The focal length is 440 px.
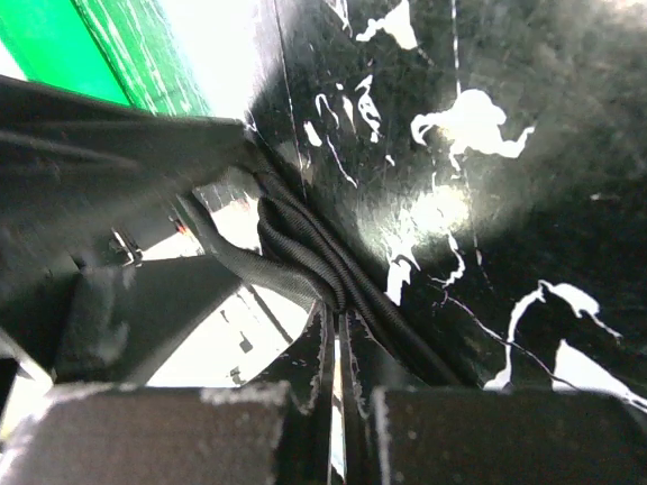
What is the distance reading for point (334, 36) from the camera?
8.0cm

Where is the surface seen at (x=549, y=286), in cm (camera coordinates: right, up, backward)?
(3.5, -0.7, -6.6)

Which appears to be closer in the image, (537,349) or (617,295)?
(617,295)

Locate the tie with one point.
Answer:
(299,247)

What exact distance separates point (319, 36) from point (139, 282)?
0.14 metres

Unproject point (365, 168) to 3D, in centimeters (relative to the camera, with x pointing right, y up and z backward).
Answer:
(0.9, 1.6, -9.7)

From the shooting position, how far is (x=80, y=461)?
1.24 inches

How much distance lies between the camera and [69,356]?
168mm

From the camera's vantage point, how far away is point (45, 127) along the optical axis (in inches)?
5.10

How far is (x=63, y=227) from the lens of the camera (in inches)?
4.52

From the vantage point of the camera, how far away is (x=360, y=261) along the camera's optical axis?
13.0 cm

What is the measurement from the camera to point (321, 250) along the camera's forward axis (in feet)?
0.46

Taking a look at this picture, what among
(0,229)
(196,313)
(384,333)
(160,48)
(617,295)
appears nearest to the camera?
(617,295)

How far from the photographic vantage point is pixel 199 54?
0.507 ft

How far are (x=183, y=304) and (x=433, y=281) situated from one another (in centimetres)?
11.7

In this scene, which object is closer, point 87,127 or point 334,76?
point 334,76

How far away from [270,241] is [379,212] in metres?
0.06

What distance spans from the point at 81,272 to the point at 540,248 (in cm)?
18.9
